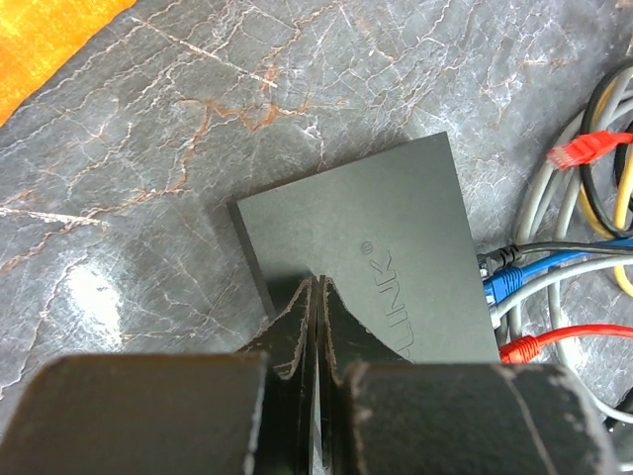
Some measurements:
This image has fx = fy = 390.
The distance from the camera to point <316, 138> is 0.178 meters.
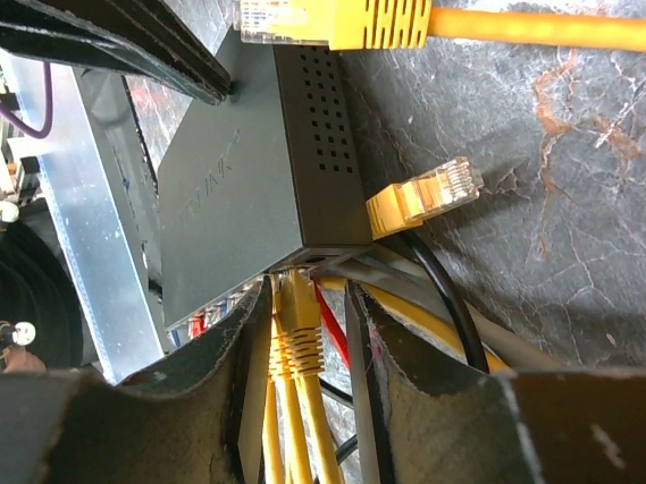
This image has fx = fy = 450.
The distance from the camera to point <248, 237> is 0.152 meters.
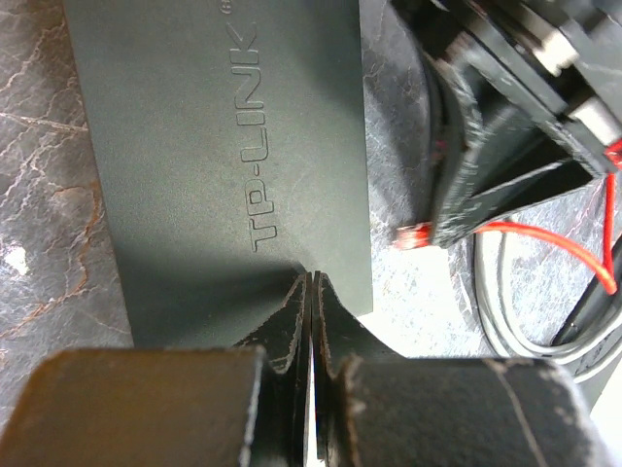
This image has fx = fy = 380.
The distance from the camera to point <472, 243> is 0.243 meters.
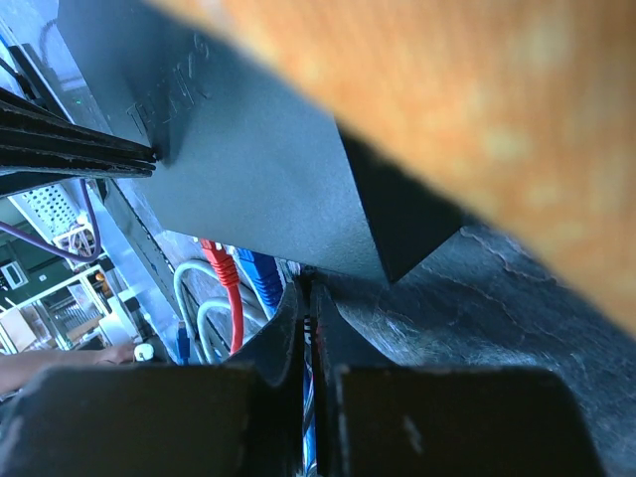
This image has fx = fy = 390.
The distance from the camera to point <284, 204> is 0.093 meters.
